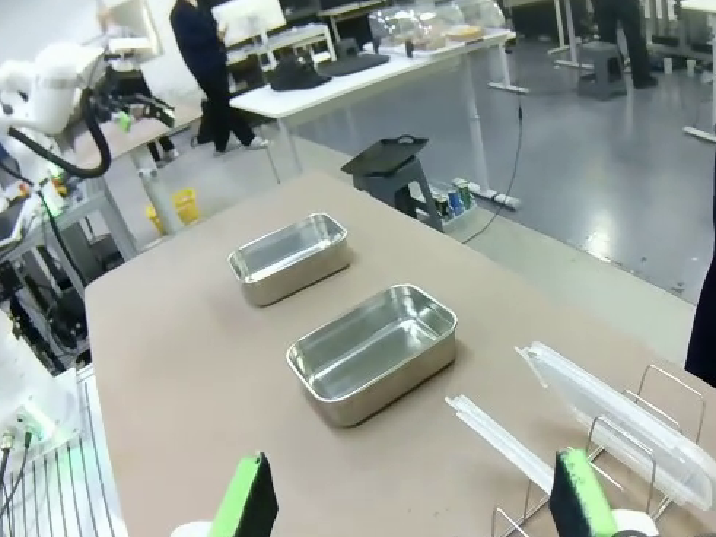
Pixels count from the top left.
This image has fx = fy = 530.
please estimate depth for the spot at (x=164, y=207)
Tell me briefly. Roughly 2364 millimeters.
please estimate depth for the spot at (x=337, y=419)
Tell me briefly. Roughly 550 millimeters.
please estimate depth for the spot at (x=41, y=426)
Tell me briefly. Roughly 851 millimeters.
